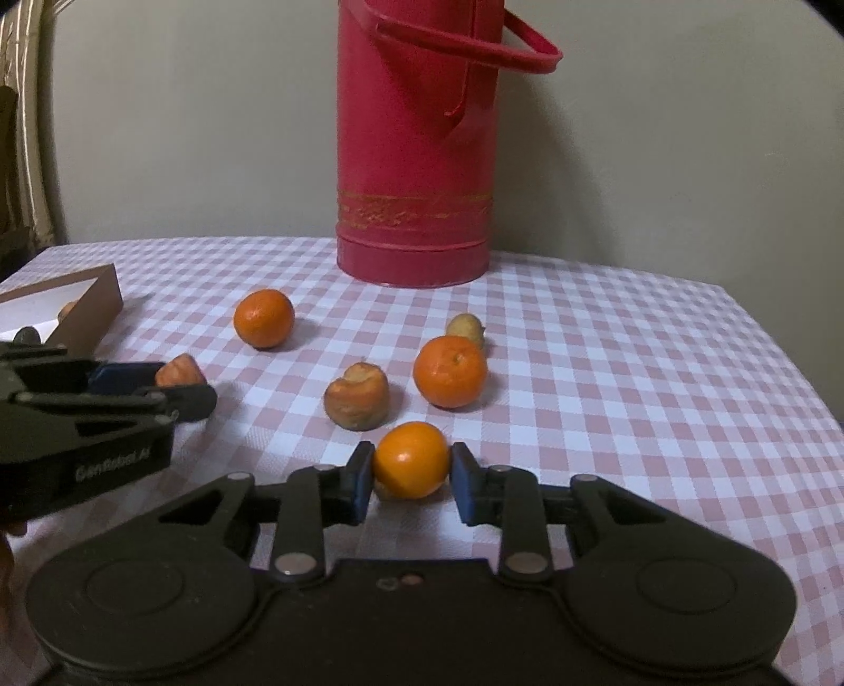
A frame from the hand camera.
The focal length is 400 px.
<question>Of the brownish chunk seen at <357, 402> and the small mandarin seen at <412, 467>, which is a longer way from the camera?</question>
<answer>brownish chunk</answer>
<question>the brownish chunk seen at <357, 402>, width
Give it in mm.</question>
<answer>34</answer>
